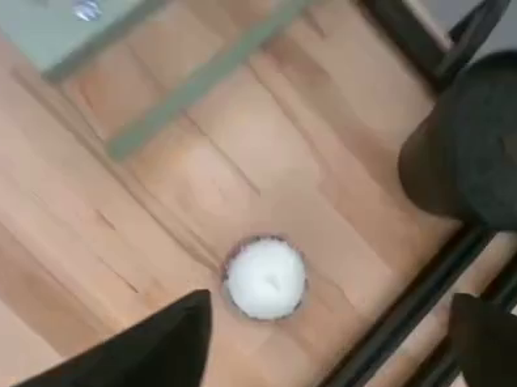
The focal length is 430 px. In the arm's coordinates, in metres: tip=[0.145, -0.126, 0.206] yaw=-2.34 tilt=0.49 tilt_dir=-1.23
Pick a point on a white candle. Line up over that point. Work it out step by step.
White candle: pixel (265, 277)
Spot straight below the gripper: (241, 284)
Error right in the image ≈ 0.016 m
Error up in the image ≈ 0.005 m
Image right, in the arm's axes = (cos(yaw), sin(yaw)) = (cos(-2.34), sin(-2.34)) = (-0.696, -0.718)
Image up, in the arm's axes = (-sin(yaw), cos(yaw)) = (0.718, -0.696)
Move = error right * image right + error up * image up = 0.016 * (-0.696, -0.718) + 0.005 * (0.718, -0.696) = (-0.008, -0.015) m
Goal = tip + move = (0.145, -0.126) + (-0.008, -0.015) = (0.137, -0.141) m
Distance to move = sqrt((-0.008)^2 + (-0.015)^2) = 0.017 m
Lined up to begin with (within 0.02 m)? 0.017 < 0.02, so yes
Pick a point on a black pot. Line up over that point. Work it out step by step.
Black pot: pixel (516, 137)
Spot straight below the gripper: (241, 284)
Error right in the image ≈ 0.150 m
Error up in the image ≈ 0.088 m
Image right, in the arm's axes = (cos(yaw), sin(yaw)) = (cos(-2.34), sin(-2.34)) = (-0.696, -0.718)
Image up, in the arm's axes = (-sin(yaw), cos(yaw)) = (0.718, -0.696)
Move = error right * image right + error up * image up = 0.150 * (-0.696, -0.718) + 0.088 * (0.718, -0.696) = (-0.041, -0.169) m
Goal = tip + move = (0.145, -0.126) + (-0.041, -0.169) = (0.104, -0.295) m
Distance to move = sqrt((-0.041)^2 + (-0.169)^2) = 0.174 m
Lined up to begin with (within 0.02 m)? 0.174 >= 0.02, so no
